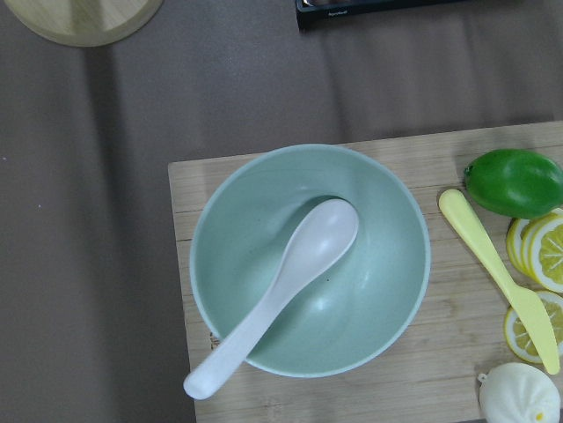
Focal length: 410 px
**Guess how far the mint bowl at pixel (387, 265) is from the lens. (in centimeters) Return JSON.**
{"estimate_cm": 26.3}

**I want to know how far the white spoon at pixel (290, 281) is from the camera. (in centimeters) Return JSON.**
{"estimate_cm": 25.4}

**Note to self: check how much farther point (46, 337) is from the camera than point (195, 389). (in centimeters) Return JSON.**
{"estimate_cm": 12.2}

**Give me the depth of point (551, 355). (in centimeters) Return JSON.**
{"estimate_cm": 33.0}

